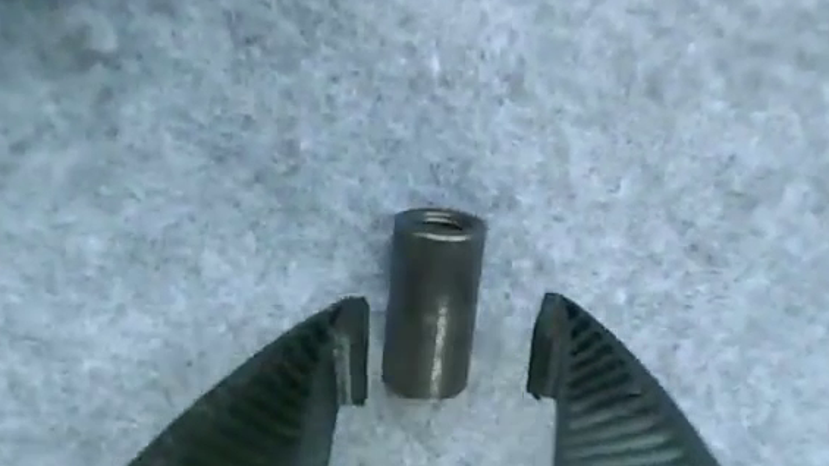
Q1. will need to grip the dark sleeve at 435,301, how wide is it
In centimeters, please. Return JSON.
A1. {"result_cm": 1.6}

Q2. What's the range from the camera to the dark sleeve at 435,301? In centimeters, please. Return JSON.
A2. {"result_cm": 11.6}

